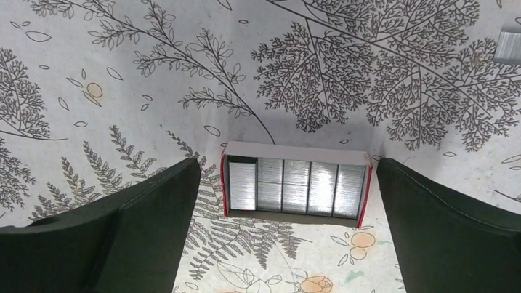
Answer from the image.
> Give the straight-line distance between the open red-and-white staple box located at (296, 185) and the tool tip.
0.5 in.
